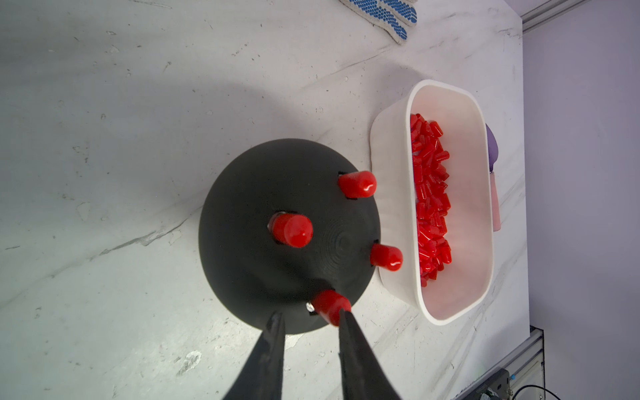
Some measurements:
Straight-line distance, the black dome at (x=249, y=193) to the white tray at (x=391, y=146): 17.9 centimeters.
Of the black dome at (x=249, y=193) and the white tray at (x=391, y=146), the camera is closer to the black dome.
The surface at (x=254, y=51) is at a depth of 21.0 centimeters.
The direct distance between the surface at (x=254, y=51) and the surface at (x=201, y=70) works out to 5.3 centimeters.
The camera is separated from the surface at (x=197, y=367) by 18.0 centimeters.
